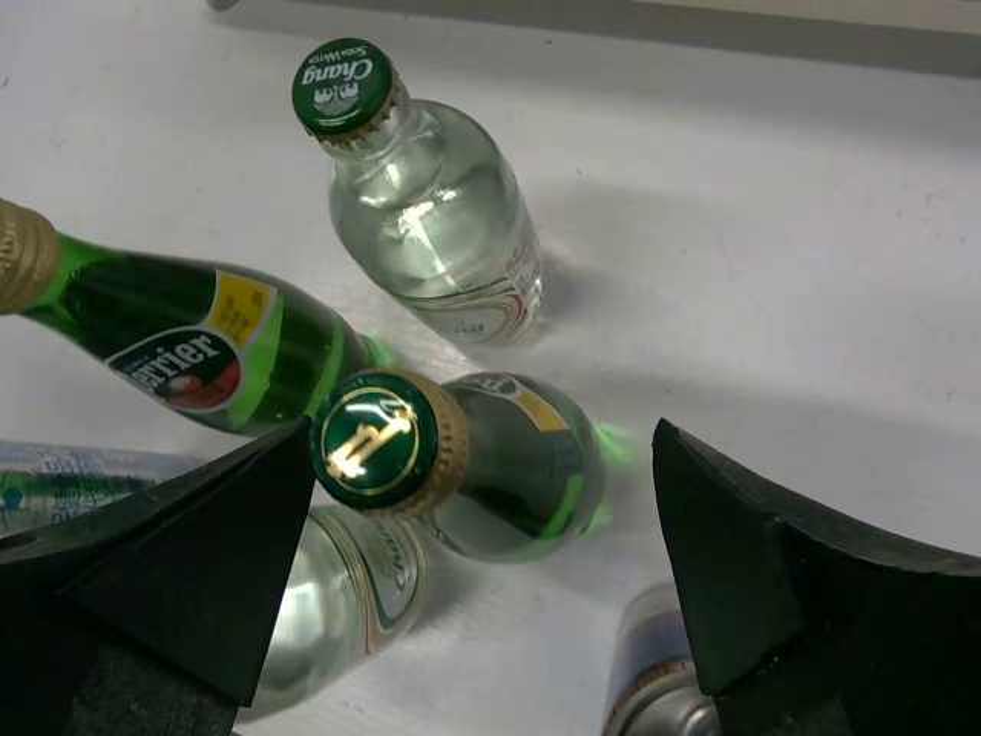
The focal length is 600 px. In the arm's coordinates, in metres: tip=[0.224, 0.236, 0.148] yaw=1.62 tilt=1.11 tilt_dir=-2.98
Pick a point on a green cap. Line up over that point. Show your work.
Green cap: at (345, 85)
Going straight down, the gripper lands at: (481, 439)
Offset right in the picture ≈ -0.027 m
Offset up in the picture ≈ 0.084 m
Picture right, in the arm's axes = (cos(yaw), sin(yaw)) = (cos(1.62), sin(1.62)) = (-0.049, 0.999)
Picture up, in the arm's axes = (-sin(yaw), cos(yaw)) = (-0.999, -0.049)
Move = offset right × picture right + offset up × picture up = -0.027 × (-0.049, 0.999) + 0.084 × (-0.999, -0.049) = (-0.083, -0.031) m
New position = tip + move = (0.224, 0.236) + (-0.083, -0.031) = (0.141, 0.205) m
Distance to move = √((-0.083)² + (-0.031)²) = 0.089 m
Already lined up (within 0.02 m)? 0.089 ≥ 0.02, so no
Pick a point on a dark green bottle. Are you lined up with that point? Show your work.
Dark green bottle: at (488, 456)
Going straight down, the gripper lands at: (481, 439)
Offset right in the picture ≈ 0.003 m
Offset up in the picture ≈ -0.004 m
Picture right, in the arm's axes = (cos(yaw), sin(yaw)) = (cos(1.62), sin(1.62)) = (-0.049, 0.999)
Picture up, in the arm's axes = (-sin(yaw), cos(yaw)) = (-0.999, -0.049)
Move = offset right × picture right + offset up × picture up = 0.003 × (-0.049, 0.999) + (-0.004) × (-0.999, -0.049) = (0.004, 0.003) m
New position = tip + move = (0.224, 0.236) + (0.004, 0.003) = (0.228, 0.239) m
Distance to move = √(0.004² + 0.003²) = 0.005 m
Lined up (within 0.02 m)? 0.005 < 0.02, so yes
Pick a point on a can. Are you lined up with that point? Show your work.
Can: at (655, 698)
Going straight down, the gripper lands at: (481, 439)
Offset right in the picture ≈ 0.038 m
Offset up in the picture ≈ -0.060 m
Picture right, in the arm's axes = (cos(yaw), sin(yaw)) = (cos(1.62), sin(1.62)) = (-0.049, 0.999)
Picture up, in the arm's axes = (-sin(yaw), cos(yaw)) = (-0.999, -0.049)
Move = offset right × picture right + offset up × picture up = 0.038 × (-0.049, 0.999) + (-0.060) × (-0.999, -0.049) = (0.058, 0.041) m
New position = tip + move = (0.224, 0.236) + (0.058, 0.041) = (0.282, 0.277) m
Distance to move = √(0.058² + 0.041²) = 0.071 m
Lined up (within 0.02 m)? 0.071 ≥ 0.02, so no
